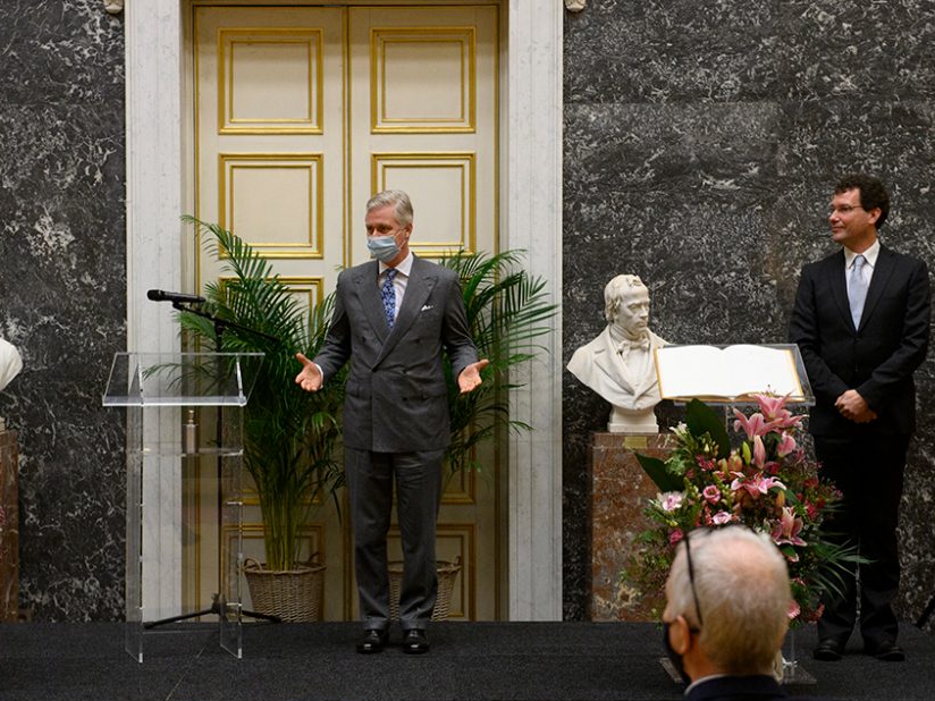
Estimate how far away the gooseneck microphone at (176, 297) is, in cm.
540.6
